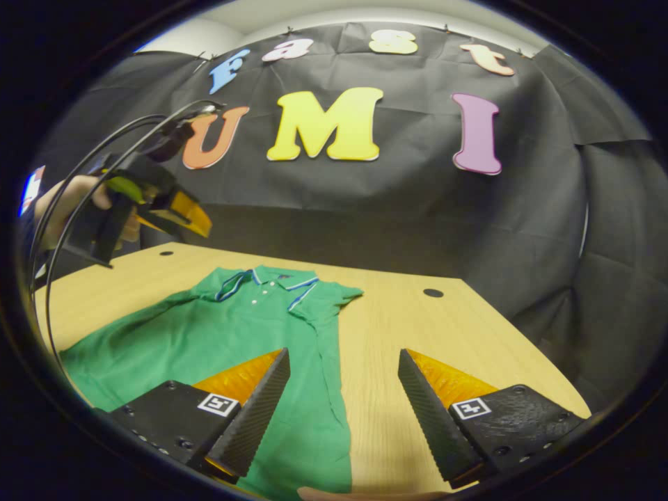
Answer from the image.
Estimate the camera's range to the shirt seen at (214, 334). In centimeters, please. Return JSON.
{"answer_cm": 29}

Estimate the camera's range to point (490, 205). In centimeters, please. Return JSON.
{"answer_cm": 50}

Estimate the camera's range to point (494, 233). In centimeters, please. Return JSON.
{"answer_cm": 51}

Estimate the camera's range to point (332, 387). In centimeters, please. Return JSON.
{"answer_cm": 21}

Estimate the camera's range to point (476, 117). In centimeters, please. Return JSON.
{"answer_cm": 43}

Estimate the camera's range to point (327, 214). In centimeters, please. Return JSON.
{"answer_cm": 61}

